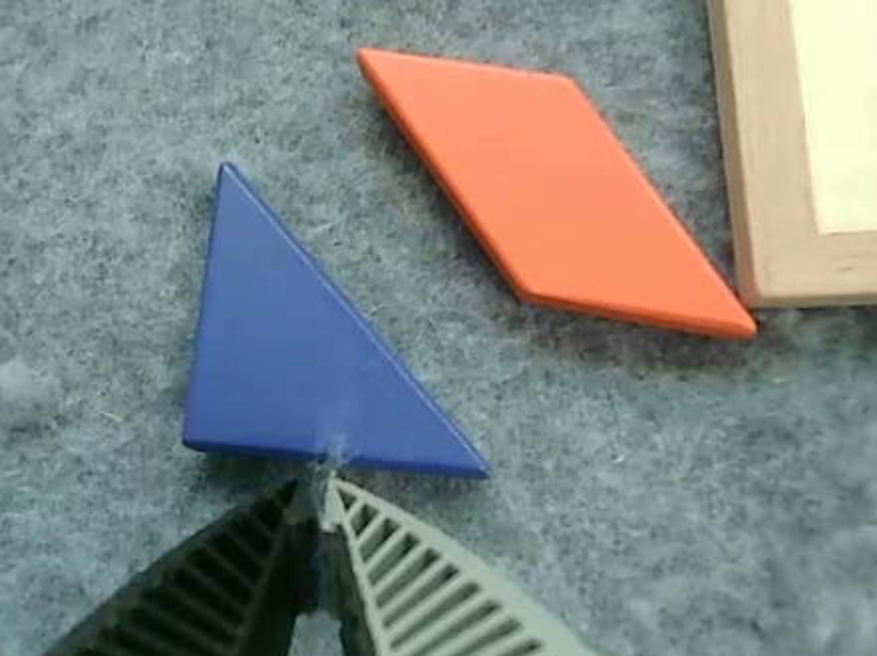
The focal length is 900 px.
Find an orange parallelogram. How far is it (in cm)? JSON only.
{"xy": [549, 195], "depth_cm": 13.4}
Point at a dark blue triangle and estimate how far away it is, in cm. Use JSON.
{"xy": [293, 368], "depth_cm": 13.3}
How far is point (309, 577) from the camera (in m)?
0.120
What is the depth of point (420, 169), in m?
0.147
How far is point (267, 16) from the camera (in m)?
0.154
